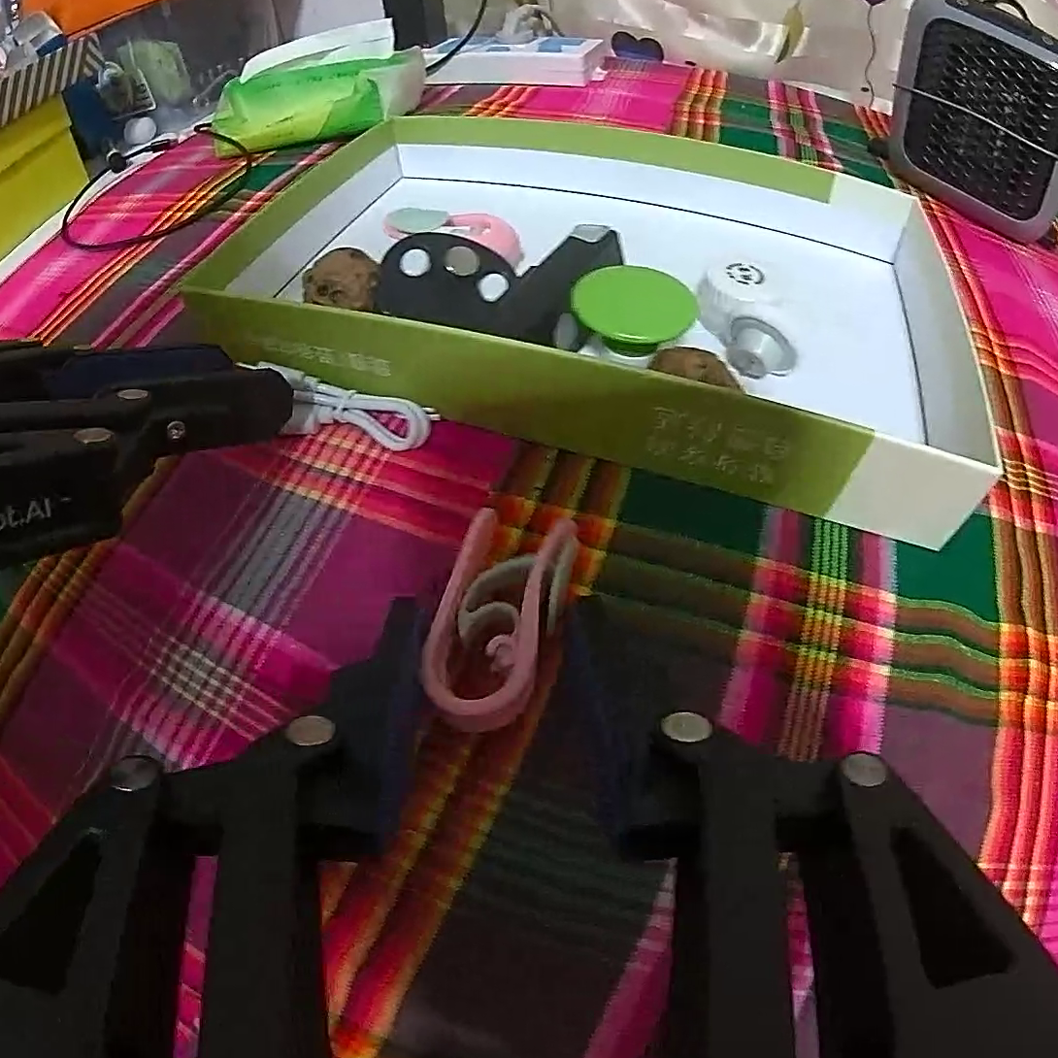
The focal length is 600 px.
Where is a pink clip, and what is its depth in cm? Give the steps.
Pixel: (469, 613)
Endpoints: (442, 597), (544, 635)
Span in the image = sqrt((544 - 442)^2 + (635 - 597)^2) = 109 px
True span ≈ 2.2 cm
Distance from the camera = focal length * true span / span in the image = 600 * 2.2 / 109 = 12.1 cm
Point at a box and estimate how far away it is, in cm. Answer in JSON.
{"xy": [819, 237], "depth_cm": 21.2}
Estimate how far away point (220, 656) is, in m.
0.131
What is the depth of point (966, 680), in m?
0.105
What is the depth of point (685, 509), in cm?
14.6
